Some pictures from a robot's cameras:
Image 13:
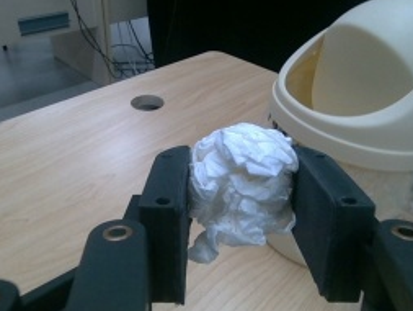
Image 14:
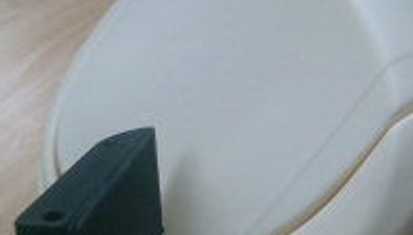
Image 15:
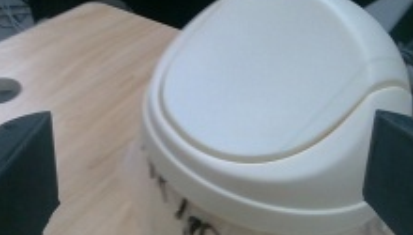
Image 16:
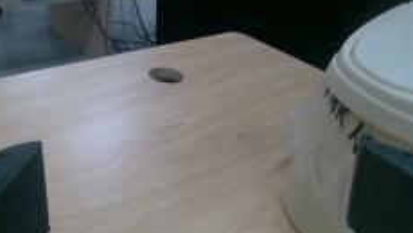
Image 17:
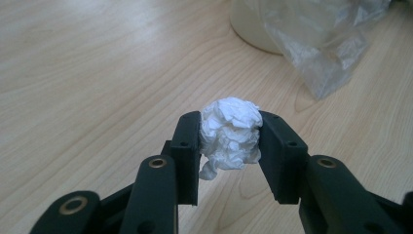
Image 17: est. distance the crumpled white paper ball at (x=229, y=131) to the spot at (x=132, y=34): 22 cm
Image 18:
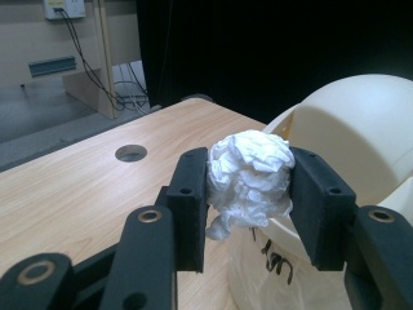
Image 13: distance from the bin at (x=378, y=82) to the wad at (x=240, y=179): 19 cm
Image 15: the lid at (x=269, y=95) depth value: 18 cm
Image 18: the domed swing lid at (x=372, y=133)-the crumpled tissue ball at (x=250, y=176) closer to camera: the crumpled tissue ball
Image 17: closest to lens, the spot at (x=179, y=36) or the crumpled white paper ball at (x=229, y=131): the crumpled white paper ball at (x=229, y=131)
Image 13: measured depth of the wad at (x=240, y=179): 9 cm
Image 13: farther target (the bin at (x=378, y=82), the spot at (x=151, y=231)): the bin at (x=378, y=82)
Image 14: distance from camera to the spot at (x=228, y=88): 11 cm
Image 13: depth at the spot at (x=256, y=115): 52 cm
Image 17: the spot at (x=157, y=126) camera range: 19 cm
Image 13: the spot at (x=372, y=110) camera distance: 25 cm
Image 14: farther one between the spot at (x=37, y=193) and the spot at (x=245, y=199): the spot at (x=37, y=193)
